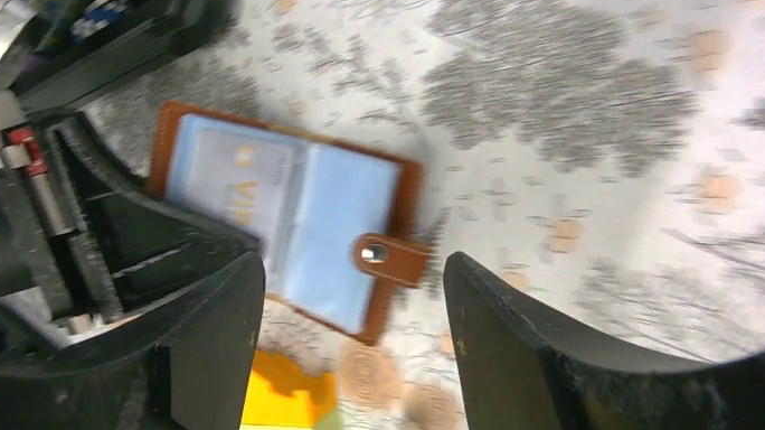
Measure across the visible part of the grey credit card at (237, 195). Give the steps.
Real span ≈ 5.5 cm
Endpoints: (185, 184), (284, 205)
Apparent span = √((284 - 185)² + (205 - 184)²) = 101 px
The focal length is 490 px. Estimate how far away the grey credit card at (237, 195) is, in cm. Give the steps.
Depth = focal length · real span / apparent span = 490 · 5.5 / 101 = 26.7 cm
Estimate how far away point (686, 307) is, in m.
0.206
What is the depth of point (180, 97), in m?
0.332
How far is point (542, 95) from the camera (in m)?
0.229
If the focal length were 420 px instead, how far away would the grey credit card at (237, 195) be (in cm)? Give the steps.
Depth = focal length · real span / apparent span = 420 · 5.5 / 101 = 22.9 cm
